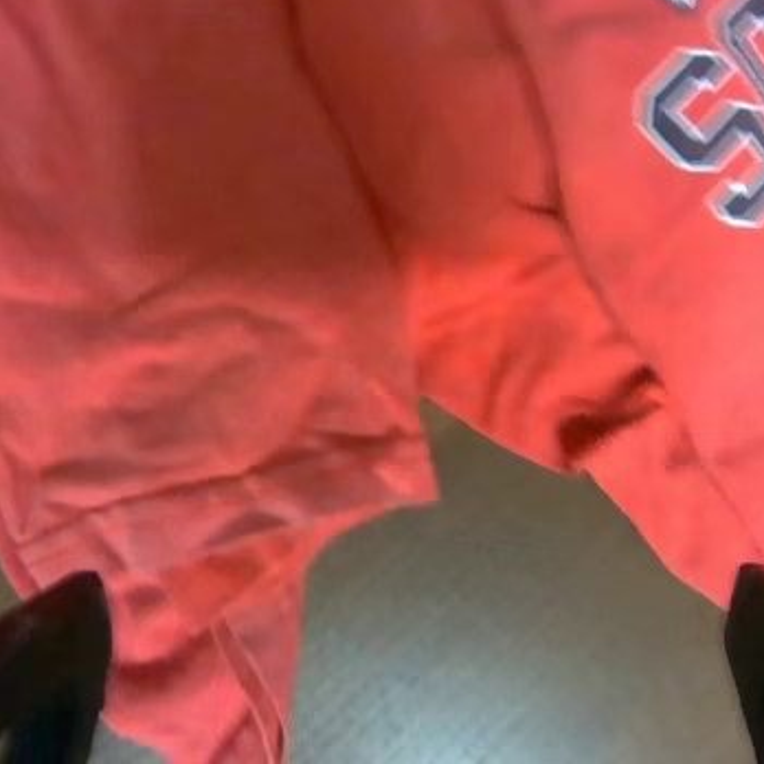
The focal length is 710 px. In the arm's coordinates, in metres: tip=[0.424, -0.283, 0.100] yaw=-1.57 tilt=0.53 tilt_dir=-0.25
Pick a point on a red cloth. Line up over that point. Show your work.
Red cloth: pixel (246, 205)
Where the gripper would land: (359, 518)
Gap right in the image ≈ -0.032 m
Gap up in the image ≈ 0.085 m
Image right, in the arm's axes = (cos(yaw), sin(yaw)) = (cos(-1.57), sin(-1.57)) = (0.001, -1.000)
Image up, in the arm's axes = (-sin(yaw), cos(yaw)) = (1.000, 0.001)
Move = gap right · image right + gap up · image up = -0.032 · (0.001, -1.000) + 0.085 · (1.000, 0.001) = (0.085, 0.032) m
Target = tip + move = (0.424, -0.283) + (0.085, 0.032) = (0.509, -0.251) m
Length of the move = √(0.085² + 0.032²) = 0.091 m
Lined up before the move (within 0.02 m)? 0.091 ≥ 0.02, so no
